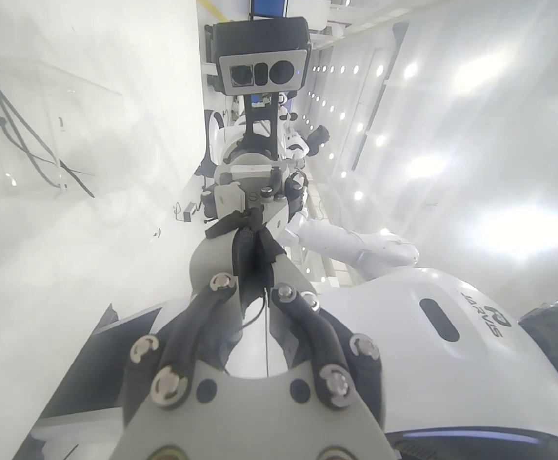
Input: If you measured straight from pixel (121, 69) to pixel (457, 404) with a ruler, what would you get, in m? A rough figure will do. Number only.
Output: 0.60
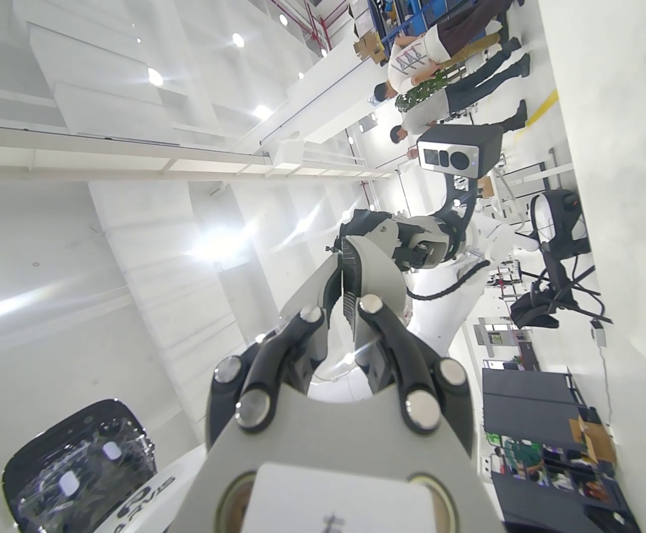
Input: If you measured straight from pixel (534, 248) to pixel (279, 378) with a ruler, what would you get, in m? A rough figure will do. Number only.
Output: 3.25
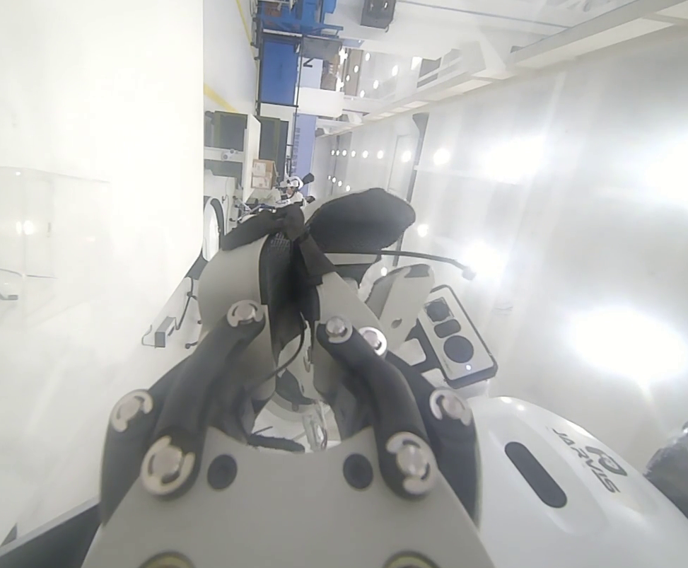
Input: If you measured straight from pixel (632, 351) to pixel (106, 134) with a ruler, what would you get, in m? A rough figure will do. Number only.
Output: 4.83
